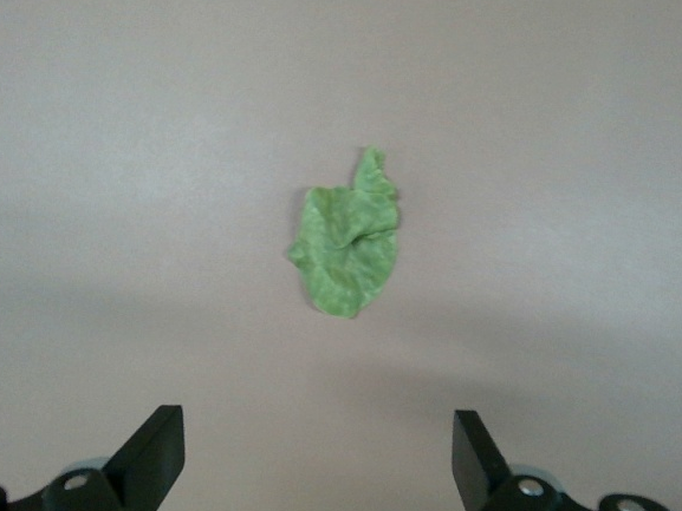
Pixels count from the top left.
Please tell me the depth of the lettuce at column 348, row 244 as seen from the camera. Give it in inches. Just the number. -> 15.5
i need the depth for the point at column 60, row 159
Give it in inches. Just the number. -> 15.8
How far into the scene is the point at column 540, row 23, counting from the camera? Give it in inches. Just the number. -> 15.8
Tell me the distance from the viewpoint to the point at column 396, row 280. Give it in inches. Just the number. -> 16.1
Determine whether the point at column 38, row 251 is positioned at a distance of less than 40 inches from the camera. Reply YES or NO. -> YES
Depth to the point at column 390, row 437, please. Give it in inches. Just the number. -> 16.4
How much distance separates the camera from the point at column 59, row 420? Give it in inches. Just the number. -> 16.2
